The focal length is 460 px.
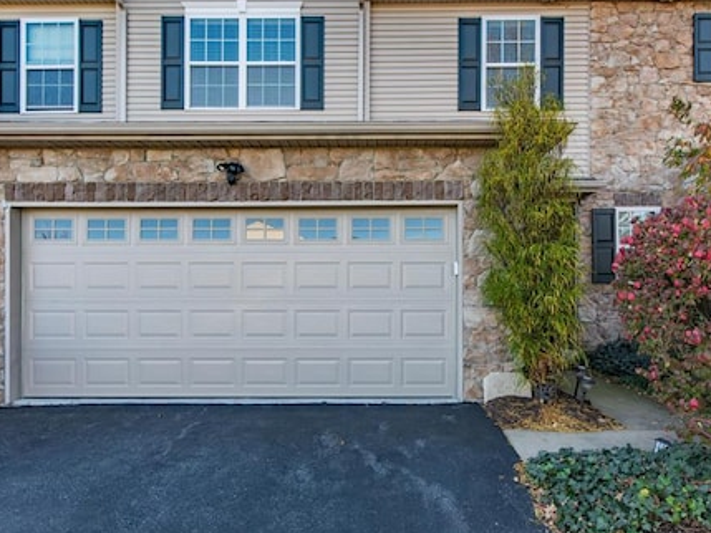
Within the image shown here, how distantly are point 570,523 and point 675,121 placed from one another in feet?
20.7

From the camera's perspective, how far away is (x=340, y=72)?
6.73 m

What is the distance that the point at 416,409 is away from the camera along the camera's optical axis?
531 centimetres

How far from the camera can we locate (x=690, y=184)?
267 inches

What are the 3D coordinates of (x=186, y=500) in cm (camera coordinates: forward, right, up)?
(344, -124, -171)

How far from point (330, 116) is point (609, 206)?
4358 millimetres

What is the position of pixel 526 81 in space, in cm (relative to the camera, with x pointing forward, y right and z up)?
(499, 186, 203)

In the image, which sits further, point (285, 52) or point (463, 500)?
point (285, 52)

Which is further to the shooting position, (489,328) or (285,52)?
(285,52)

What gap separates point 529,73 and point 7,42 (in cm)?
735

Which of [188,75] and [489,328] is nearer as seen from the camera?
[489,328]

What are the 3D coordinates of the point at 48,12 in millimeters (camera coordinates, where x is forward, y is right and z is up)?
(6508, -4564, 3792)

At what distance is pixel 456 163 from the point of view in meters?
5.36

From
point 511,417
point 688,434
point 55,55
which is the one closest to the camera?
point 688,434

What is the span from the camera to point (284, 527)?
124 inches

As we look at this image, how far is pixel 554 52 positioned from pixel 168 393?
7131 millimetres

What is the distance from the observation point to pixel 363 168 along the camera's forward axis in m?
5.42

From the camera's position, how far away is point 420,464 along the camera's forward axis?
4007 millimetres

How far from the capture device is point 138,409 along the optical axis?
5316 mm

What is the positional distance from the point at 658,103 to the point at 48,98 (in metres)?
9.07

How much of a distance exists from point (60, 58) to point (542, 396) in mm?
7948

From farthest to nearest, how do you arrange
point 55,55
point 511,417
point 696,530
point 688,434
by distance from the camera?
point 55,55, point 511,417, point 688,434, point 696,530

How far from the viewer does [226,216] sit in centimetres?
554
